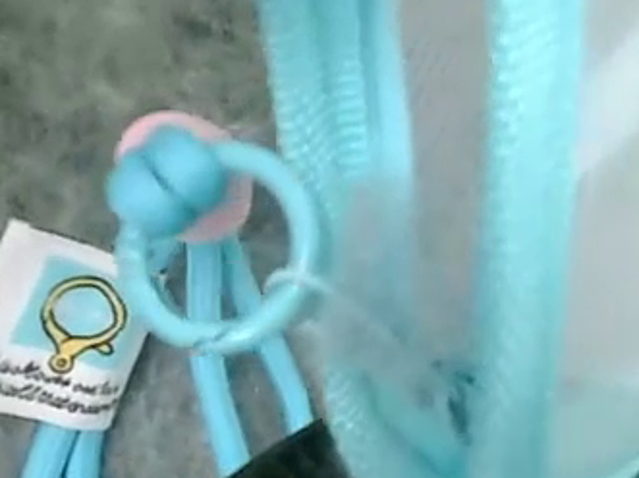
Input: Is the white tag located at <49, 324> more than 0.3 m from where the picture was taken?
A) No
B) Yes
Output: A)
Input: Is pixel <514, 442> more than 0.056 m from where the picture was taken?
A) Yes
B) No
Output: A)
Input: Is pixel <277, 226> more than 0.097 m from where the picture was taken?
A) No
B) Yes
Output: B)
